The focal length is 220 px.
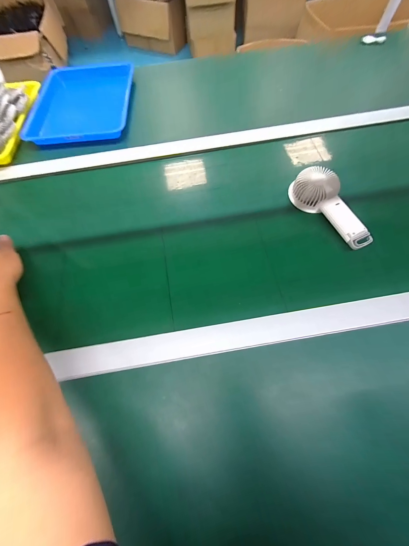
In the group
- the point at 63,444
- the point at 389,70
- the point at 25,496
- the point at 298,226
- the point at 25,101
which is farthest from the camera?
the point at 389,70

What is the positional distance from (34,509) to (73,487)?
26mm

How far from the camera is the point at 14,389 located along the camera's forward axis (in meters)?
0.21

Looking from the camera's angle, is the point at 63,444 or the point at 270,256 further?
the point at 270,256

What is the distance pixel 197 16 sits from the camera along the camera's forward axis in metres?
1.66

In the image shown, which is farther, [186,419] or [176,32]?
[176,32]

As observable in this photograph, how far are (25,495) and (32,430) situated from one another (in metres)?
0.04

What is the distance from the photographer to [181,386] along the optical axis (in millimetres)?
504

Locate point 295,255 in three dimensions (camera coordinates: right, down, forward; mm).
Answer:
(193, -36, 464)

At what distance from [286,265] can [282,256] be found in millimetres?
22

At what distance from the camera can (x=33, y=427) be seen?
0.20 meters

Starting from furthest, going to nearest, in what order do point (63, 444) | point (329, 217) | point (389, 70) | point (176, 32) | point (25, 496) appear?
point (176, 32) → point (389, 70) → point (329, 217) → point (63, 444) → point (25, 496)

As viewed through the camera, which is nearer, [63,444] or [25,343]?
[63,444]

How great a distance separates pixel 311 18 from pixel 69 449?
2.27 metres

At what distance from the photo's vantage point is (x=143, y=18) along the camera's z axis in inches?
75.28

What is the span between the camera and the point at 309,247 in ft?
1.48

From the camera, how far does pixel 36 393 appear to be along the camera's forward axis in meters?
0.22

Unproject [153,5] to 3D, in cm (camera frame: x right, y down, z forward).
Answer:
(-42.6, -222.8, 183.5)

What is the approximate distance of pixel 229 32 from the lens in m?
1.69

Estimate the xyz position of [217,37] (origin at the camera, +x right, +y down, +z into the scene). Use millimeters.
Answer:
(101, -1835, 1718)

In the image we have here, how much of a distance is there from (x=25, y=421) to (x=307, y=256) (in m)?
0.48

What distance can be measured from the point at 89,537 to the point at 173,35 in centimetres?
295.2

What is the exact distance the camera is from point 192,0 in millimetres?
1546
